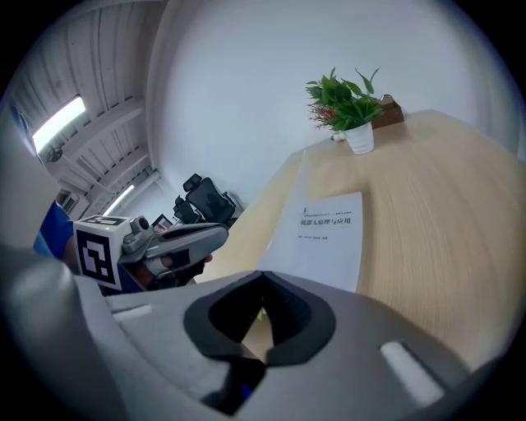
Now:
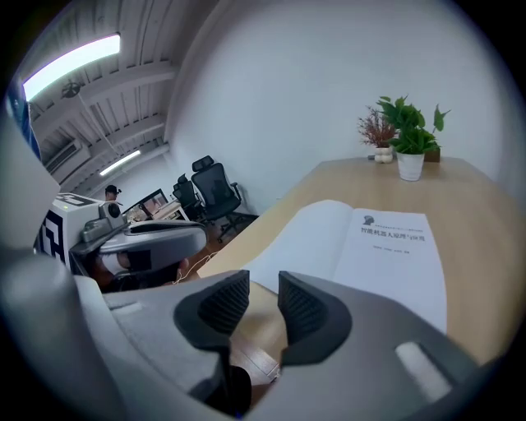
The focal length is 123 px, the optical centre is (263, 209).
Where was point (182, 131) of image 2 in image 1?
[166, 157]
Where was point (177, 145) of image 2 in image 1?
[167, 169]
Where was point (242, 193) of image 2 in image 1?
[235, 199]
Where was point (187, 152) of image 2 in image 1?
[177, 173]
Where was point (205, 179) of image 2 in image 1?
[199, 196]
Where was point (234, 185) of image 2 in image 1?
[225, 194]
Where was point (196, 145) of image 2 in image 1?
[183, 165]
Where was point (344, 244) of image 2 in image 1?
[276, 238]
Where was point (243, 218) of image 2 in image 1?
hidden
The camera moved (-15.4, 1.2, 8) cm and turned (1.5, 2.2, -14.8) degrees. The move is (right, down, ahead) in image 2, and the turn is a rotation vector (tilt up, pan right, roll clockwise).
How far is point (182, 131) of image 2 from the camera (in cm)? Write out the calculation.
In image 1: (166, 157)
Lens distortion: too large to triangulate
Estimated depth ≈ 207.5 cm
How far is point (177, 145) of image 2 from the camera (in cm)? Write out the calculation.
In image 1: (167, 169)
Lens distortion: too large to triangulate
Estimated depth ≈ 256.4 cm
